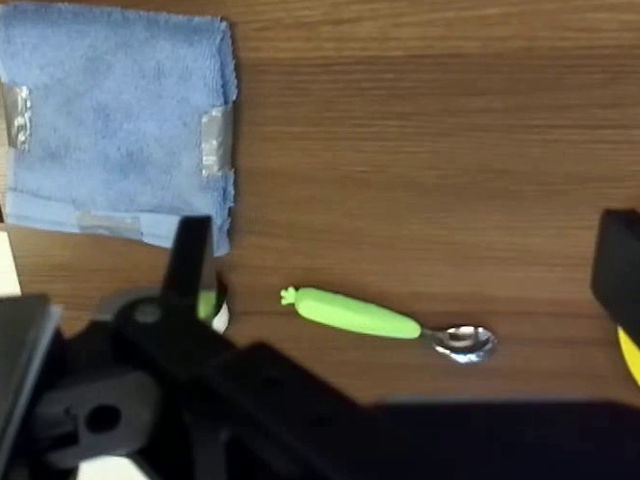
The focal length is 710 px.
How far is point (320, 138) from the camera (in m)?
0.465
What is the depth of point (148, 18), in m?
0.446
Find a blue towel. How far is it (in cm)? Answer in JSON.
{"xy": [125, 72], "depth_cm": 45.0}
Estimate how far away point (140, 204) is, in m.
0.489
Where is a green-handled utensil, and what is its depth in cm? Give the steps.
Location: (335, 310)
Edge pixels: (281, 301), (494, 350)
Size in pixels = sqrt((494 - 281)^2 + (350 - 301)^2) = 219 px
Real size ≈ 15.0 cm
Depth = focal length * real size / size in pixels = 710 * 15.0 / 219 = 48.6 cm
